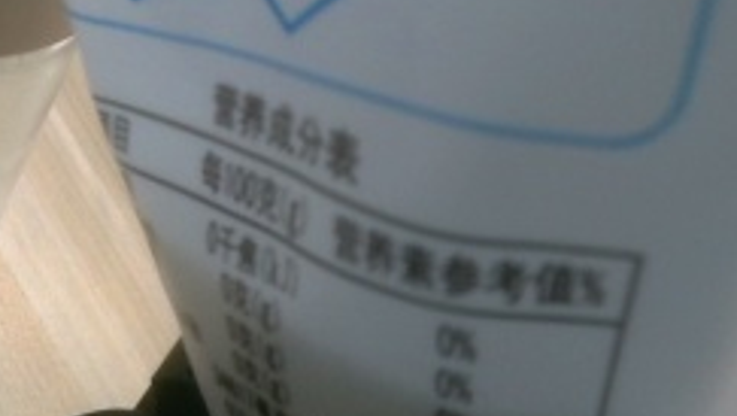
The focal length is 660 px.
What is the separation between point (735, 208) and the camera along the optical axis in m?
0.04

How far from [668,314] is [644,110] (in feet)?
0.05

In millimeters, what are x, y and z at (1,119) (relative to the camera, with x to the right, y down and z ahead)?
(-53, -12, 98)

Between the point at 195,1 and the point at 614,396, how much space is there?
42 millimetres

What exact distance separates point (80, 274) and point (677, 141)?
0.15 meters

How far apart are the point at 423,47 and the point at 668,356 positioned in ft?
0.09

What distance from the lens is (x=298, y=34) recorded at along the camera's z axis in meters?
0.05

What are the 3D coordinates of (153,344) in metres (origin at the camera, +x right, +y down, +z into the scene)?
(-0.051, 0.033, 0.156)

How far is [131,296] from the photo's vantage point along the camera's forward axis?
16.1 cm

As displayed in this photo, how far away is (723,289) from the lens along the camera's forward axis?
0.04 metres

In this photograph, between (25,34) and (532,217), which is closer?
(532,217)

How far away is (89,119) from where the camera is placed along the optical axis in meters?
0.19

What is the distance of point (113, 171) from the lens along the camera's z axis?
0.18 m

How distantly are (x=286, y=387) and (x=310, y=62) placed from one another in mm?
29

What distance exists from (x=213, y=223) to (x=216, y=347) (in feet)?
0.05

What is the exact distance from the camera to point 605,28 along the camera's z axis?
39 mm

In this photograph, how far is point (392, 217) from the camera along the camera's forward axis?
0.05m

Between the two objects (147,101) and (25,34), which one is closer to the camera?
(147,101)

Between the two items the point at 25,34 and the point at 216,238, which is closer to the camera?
the point at 216,238

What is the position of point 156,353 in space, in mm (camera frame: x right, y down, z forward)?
(-50, 35, 155)

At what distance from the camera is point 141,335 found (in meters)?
0.16
